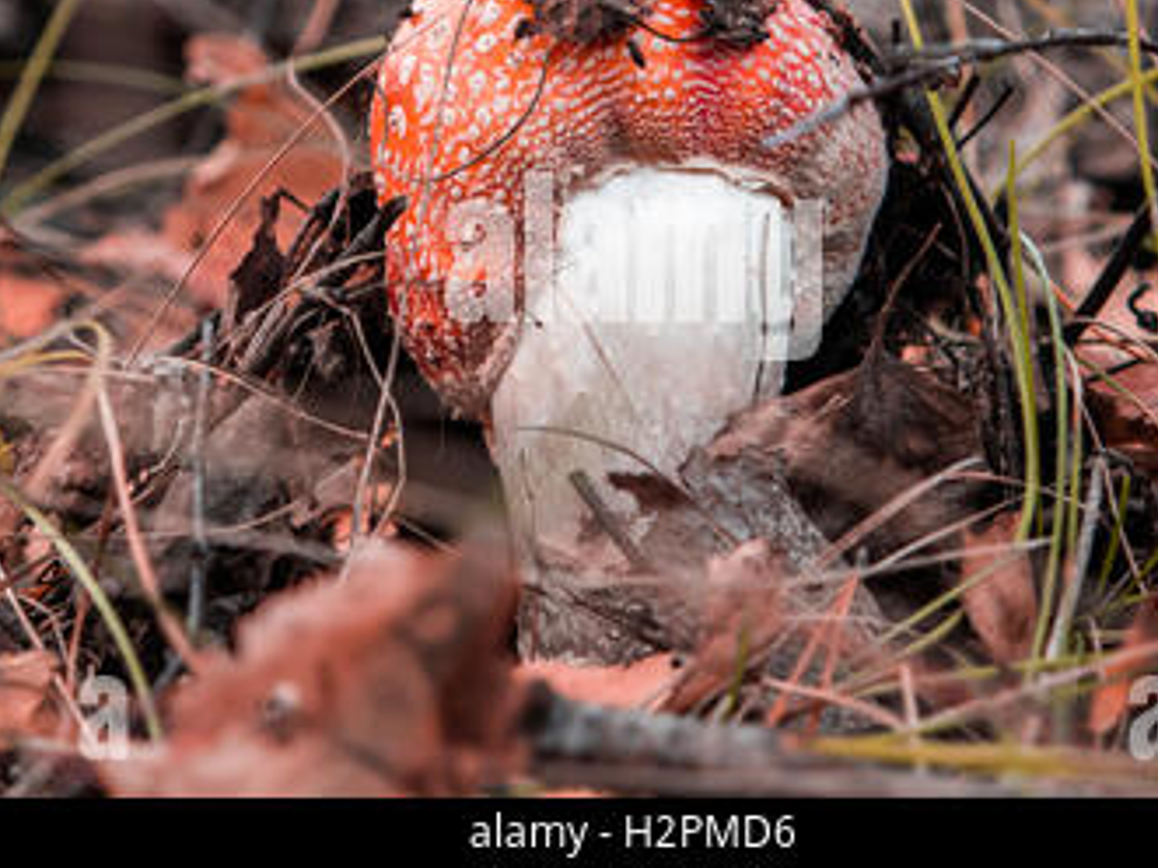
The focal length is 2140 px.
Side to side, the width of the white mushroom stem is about 3.4 centimeters.
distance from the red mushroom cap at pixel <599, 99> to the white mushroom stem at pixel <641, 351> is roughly 3.6 centimeters
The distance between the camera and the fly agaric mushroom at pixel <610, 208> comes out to 30.2 centimeters.
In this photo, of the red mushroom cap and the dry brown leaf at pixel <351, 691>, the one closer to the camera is the dry brown leaf.
